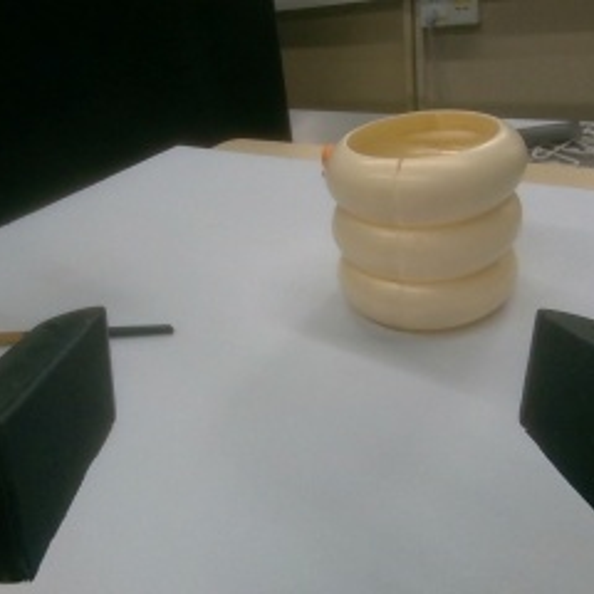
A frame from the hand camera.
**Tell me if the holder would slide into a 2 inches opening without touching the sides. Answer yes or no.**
No.

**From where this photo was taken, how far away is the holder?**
Around 10 inches.

